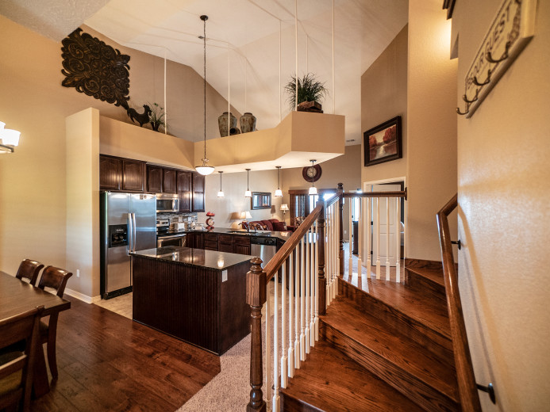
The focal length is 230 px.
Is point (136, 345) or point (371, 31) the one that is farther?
point (371, 31)

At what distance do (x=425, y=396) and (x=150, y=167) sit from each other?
5.31m

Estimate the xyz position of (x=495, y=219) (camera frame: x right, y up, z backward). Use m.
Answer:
(0.89, -0.05, -0.98)

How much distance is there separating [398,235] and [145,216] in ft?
13.5

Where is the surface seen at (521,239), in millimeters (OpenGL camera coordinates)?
(795, -109, -786)

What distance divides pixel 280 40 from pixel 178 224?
448 cm

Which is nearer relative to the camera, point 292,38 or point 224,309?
point 224,309

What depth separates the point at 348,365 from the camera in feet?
5.69

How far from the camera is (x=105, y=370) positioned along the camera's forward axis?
6.83ft

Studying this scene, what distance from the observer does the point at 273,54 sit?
502cm

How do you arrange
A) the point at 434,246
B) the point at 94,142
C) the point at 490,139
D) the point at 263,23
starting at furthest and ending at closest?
the point at 263,23, the point at 94,142, the point at 434,246, the point at 490,139

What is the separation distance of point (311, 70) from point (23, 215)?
5.90 m

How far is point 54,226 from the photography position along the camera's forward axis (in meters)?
3.79

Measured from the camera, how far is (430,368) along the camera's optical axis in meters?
1.47

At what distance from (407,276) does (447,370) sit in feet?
3.32

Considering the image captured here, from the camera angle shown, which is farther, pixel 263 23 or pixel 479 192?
pixel 263 23

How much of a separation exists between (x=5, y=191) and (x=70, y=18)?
2.62m

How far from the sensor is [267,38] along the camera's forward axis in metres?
4.66

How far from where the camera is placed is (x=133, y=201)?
4.03 metres

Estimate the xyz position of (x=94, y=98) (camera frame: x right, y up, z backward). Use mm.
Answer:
(-3464, 2062, -4294)

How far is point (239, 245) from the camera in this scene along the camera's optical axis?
4909 millimetres

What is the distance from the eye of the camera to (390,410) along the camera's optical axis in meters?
1.36

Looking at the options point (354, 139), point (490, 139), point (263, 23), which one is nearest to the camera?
point (490, 139)
